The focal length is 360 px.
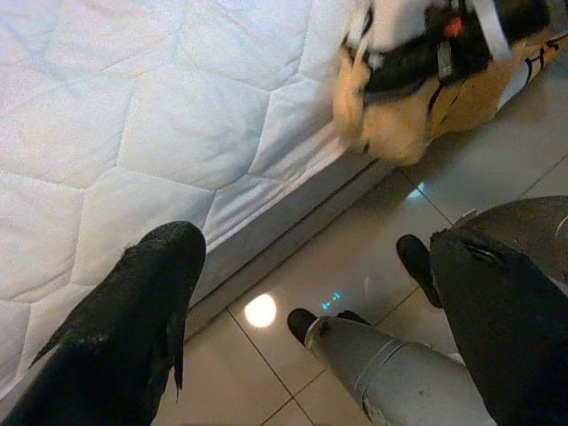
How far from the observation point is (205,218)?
0.356 meters

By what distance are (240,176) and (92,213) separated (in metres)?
0.135

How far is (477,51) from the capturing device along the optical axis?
0.257m

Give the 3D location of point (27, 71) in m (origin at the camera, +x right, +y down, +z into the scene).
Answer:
(-0.238, -0.131, 0.331)

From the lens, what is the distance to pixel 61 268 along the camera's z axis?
31.6 centimetres

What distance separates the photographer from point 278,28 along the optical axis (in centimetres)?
33.9

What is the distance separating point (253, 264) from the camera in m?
0.602

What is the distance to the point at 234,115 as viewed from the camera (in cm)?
33.3

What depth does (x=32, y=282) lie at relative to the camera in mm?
311

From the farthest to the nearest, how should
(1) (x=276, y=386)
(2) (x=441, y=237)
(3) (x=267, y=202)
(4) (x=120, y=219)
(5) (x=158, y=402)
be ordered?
1. (1) (x=276, y=386)
2. (3) (x=267, y=202)
3. (4) (x=120, y=219)
4. (2) (x=441, y=237)
5. (5) (x=158, y=402)

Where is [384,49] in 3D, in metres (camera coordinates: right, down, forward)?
(0.083, -0.138, 0.301)

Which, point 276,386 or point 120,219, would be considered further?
point 276,386

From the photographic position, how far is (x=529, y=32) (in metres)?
0.238

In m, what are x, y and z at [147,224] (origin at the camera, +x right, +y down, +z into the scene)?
(-0.126, 0.010, 0.330)

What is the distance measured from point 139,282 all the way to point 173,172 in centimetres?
27.4

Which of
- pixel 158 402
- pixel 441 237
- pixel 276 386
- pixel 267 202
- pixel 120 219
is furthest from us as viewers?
pixel 276 386

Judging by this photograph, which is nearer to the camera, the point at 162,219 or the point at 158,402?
the point at 158,402

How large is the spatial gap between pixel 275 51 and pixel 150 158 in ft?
0.500

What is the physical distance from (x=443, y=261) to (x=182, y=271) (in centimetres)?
6.6

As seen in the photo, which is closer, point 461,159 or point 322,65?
point 322,65

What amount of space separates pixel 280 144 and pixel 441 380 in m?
0.244

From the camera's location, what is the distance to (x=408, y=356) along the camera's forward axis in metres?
0.311

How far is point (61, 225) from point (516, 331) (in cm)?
34.2
